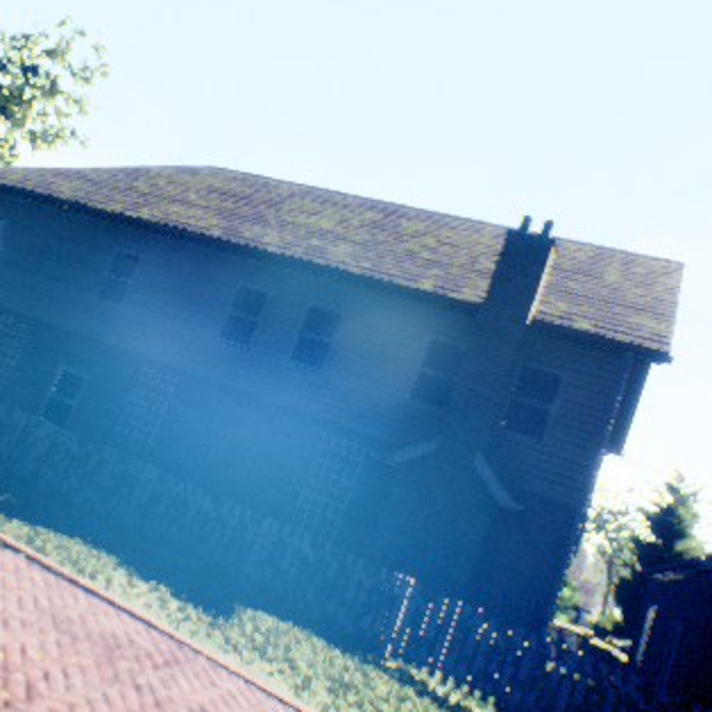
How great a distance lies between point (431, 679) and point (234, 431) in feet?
23.4

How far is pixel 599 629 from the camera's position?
3800cm

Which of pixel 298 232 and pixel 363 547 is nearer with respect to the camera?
pixel 363 547

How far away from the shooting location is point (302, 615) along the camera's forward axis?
1232cm

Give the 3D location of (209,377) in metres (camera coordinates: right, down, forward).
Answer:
(-3.61, 0.50, 17.44)

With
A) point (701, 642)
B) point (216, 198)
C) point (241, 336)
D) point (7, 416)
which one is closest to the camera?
point (701, 642)

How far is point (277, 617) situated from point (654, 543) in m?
32.7

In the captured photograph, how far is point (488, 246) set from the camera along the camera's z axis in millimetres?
20289

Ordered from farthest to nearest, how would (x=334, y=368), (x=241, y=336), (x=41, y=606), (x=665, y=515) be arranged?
1. (x=665, y=515)
2. (x=241, y=336)
3. (x=334, y=368)
4. (x=41, y=606)

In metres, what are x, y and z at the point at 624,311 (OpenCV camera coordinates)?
(5.89, -1.02, 16.73)

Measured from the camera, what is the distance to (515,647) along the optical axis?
451 inches

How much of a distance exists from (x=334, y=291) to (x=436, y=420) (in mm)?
3965

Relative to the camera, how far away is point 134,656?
6.93 meters

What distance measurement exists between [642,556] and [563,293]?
2566cm

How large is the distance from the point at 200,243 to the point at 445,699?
12206mm

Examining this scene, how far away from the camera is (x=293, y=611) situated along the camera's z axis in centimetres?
1229

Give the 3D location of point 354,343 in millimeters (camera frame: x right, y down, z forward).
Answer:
(-89, -312, 16799)

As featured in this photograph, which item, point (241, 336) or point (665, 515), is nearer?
point (241, 336)

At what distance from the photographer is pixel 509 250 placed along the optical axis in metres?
15.9

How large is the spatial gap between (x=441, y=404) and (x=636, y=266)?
296 inches

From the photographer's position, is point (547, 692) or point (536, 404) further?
point (536, 404)

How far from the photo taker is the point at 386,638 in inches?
469

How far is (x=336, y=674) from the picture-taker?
9.46 m
